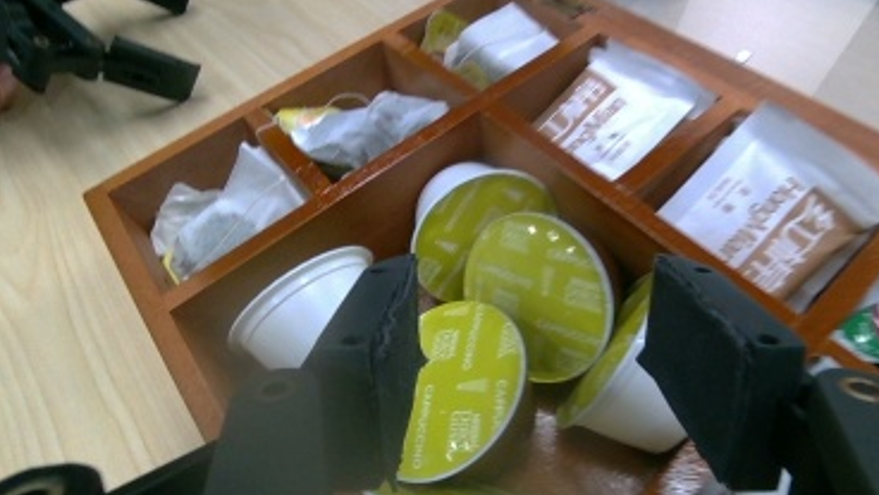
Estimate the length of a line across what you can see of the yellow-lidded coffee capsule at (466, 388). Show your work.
Actual size ≈ 5.0 cm
Edges: (455, 474), (479, 302)
Size in pixels = √((479 - 455)² + (474 - 302)²) = 174 px
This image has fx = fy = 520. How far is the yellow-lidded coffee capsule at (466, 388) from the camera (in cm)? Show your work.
Distance = focal length × actual size / size in pixels = 520 × 5.0 / 174 = 14.9 cm
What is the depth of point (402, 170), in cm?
18.0
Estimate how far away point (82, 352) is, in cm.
20.4
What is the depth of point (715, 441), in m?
0.08
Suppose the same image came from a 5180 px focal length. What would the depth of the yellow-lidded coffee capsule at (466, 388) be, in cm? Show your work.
Distance = focal length × actual size / size in pixels = 5180 × 5.0 / 174 = 148.9 cm
